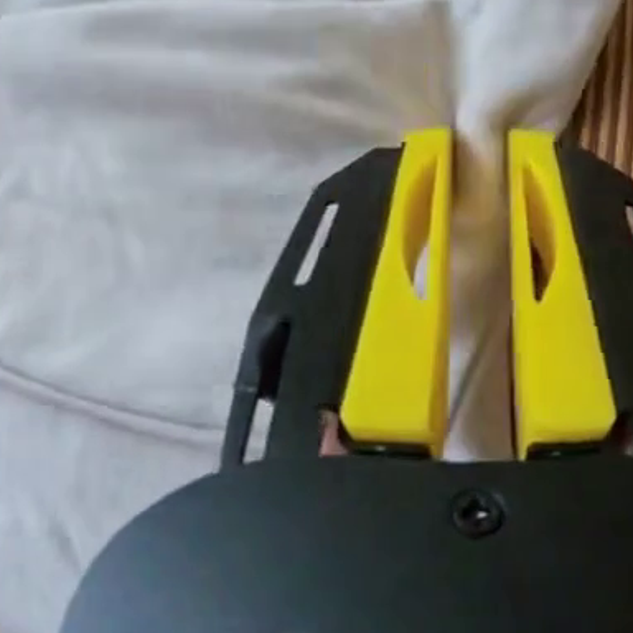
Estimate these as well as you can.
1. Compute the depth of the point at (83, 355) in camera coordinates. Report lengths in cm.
20.0
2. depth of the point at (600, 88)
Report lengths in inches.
6.6
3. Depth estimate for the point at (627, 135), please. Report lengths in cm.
16.8
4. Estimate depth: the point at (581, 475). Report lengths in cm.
5.1
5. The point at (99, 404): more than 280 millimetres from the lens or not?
Nope
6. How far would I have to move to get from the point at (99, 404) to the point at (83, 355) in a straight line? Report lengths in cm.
2.2
